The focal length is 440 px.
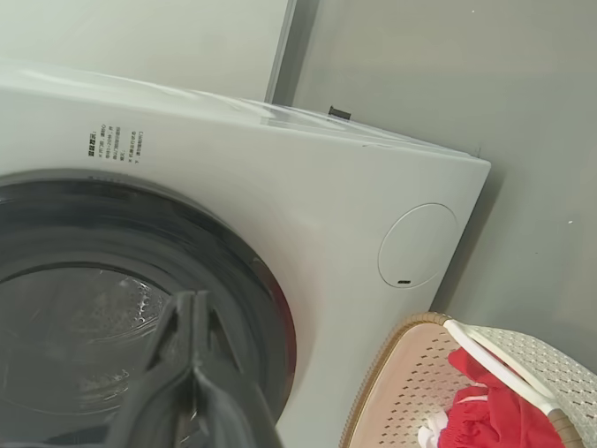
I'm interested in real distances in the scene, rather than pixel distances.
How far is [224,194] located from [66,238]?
0.522 feet

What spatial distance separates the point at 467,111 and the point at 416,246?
217 millimetres

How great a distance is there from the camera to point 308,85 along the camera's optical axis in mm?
1103

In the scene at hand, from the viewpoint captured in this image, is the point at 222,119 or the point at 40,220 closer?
the point at 40,220

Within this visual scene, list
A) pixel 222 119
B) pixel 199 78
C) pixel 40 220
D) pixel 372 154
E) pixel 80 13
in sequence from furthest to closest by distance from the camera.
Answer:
pixel 199 78 > pixel 80 13 > pixel 372 154 > pixel 222 119 > pixel 40 220

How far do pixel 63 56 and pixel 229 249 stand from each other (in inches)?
27.81

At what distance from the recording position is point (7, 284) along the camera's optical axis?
38.3 cm

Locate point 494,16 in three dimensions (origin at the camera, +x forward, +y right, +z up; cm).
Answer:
(64.3, 24.0, 25.6)

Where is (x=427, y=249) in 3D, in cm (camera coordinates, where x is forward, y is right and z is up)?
(56.4, 15.2, -3.3)

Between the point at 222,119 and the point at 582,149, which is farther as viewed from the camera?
the point at 582,149

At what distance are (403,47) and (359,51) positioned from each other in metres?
0.13

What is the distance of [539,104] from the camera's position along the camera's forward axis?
0.56 m

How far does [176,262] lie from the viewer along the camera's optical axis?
43.6 centimetres

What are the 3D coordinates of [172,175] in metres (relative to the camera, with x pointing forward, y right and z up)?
(0.414, -0.120, 0.047)

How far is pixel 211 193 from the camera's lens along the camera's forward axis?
0.43 meters

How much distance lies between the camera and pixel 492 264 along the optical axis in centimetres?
58.1

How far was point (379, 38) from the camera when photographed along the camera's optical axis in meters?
0.87

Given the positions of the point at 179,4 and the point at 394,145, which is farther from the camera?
the point at 179,4

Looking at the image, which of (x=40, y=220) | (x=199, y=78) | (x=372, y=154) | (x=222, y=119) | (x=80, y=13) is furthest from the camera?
(x=199, y=78)

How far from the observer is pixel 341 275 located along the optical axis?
0.53 m

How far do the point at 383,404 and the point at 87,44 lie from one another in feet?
2.87

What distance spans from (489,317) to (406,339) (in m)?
0.14

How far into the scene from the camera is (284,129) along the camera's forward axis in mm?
452
